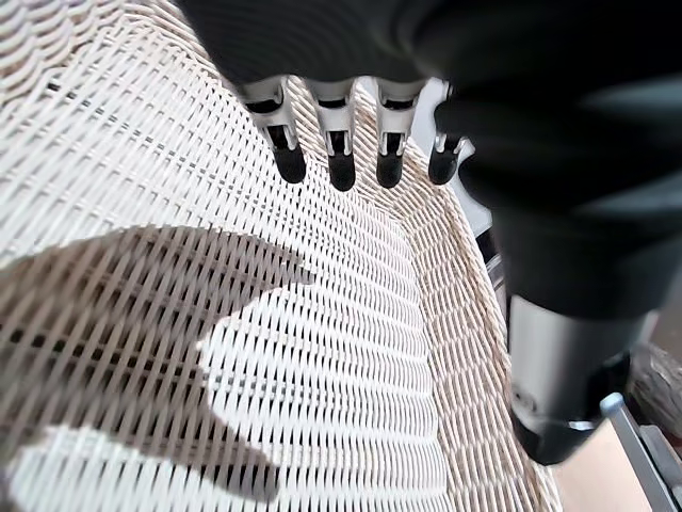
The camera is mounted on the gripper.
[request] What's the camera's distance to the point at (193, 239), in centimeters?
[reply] 16.7 cm.
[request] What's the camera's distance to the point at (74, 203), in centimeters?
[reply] 13.5 cm.
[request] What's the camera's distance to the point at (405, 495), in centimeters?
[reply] 19.2 cm.
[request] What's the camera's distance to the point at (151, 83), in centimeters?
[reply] 18.9 cm.
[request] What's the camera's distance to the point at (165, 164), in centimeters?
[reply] 17.4 cm.
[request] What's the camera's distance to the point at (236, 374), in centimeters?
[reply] 15.1 cm.
